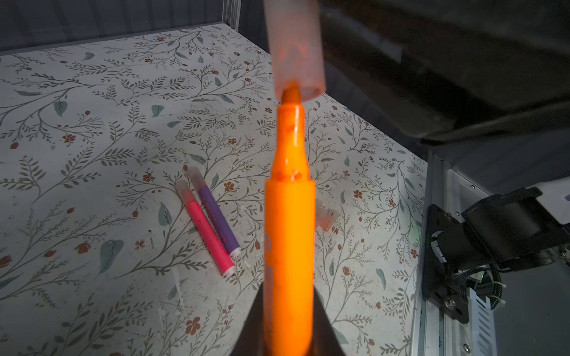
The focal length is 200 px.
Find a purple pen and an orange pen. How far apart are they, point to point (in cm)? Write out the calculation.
Purple pen: at (224, 231), depth: about 25.1 cm
Orange pen: at (283, 281), depth: about 5.3 cm
Gap across the image: about 8.5 cm
Depth gap = 25.1 - 5.3 = 19.8 cm
Straight-line distance = sqrt(gap across the image^2 + depth gap^2) = sqrt(8.5^2 + 19.8^2) = 21.5 cm
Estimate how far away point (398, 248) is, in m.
0.339
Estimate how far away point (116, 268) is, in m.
0.207
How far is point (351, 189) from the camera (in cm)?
38.3
